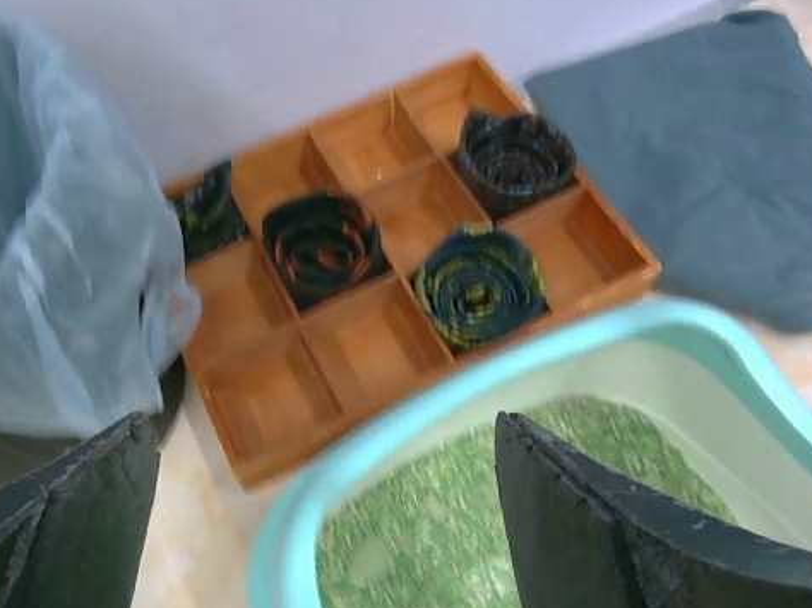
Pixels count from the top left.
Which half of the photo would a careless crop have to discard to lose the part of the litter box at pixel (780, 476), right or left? right
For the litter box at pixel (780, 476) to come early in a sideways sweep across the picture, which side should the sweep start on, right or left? right
